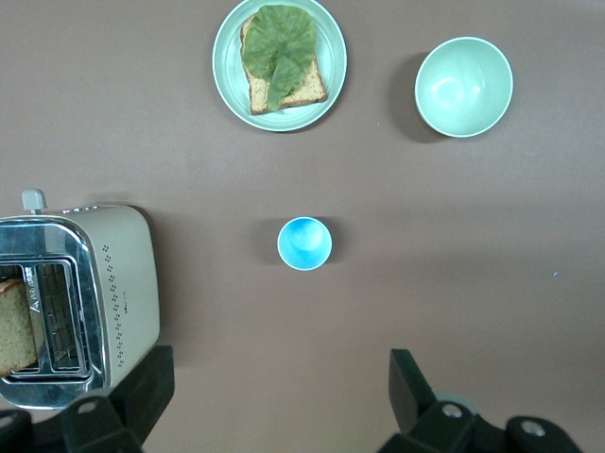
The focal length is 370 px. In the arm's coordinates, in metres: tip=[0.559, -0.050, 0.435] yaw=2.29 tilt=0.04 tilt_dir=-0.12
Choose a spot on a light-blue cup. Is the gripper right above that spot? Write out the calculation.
Light-blue cup: pixel (303, 240)
Going straight down, the gripper lands at: (307, 237)
Gap right in the image ≈ -0.007 m
Gap up in the image ≈ -0.003 m
Image right, in the arm's axes = (cos(yaw), sin(yaw)) = (cos(2.29), sin(2.29)) = (-0.659, 0.752)
Image up, in the arm's axes = (-sin(yaw), cos(yaw)) = (-0.752, -0.659)
Move = gap right × image right + gap up × image up = -0.007 × (-0.659, 0.752) + (-0.003) × (-0.752, -0.659) = (0.007, -0.003) m
Goal = tip + move = (0.559, -0.050) + (0.007, -0.003) = (0.566, -0.053) m
Length of the move = √(0.007² + (-0.003)²) = 0.008 m
Lined up (within 0.02 m)? 0.008 < 0.02, so yes
